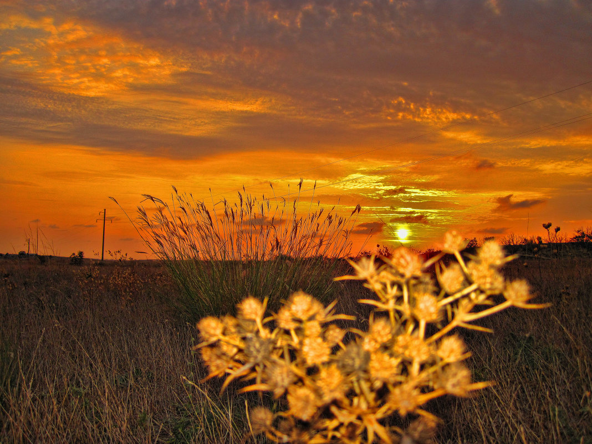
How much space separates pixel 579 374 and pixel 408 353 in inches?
107

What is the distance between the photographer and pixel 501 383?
3209mm

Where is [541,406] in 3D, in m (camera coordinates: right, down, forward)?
(1.65, 1.23, 2.87)

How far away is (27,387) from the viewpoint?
11.5ft

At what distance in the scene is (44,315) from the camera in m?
5.98

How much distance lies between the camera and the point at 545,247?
8867mm

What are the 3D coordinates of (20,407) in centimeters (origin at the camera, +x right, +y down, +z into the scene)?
(-195, 131, 303)

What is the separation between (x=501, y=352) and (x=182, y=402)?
2.64 m

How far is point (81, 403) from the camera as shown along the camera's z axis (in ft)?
10.8

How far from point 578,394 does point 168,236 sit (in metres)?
4.65

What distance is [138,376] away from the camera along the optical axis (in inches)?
151

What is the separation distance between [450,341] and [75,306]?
7.14 meters

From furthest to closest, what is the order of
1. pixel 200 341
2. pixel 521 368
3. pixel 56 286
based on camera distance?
pixel 56 286, pixel 200 341, pixel 521 368

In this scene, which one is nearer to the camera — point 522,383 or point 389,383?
point 389,383

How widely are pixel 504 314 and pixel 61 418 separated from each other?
14.5ft

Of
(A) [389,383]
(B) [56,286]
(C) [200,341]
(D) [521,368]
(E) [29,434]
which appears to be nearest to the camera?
(A) [389,383]

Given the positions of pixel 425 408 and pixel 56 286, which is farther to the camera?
pixel 56 286

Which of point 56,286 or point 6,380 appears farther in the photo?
point 56,286

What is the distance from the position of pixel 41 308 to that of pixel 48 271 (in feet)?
14.1

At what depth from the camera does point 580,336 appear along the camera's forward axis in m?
3.51

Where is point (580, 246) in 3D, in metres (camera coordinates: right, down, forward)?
(6.45, 0.55, 9.72)

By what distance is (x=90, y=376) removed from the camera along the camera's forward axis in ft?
11.6

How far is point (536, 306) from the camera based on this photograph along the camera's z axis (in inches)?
41.0
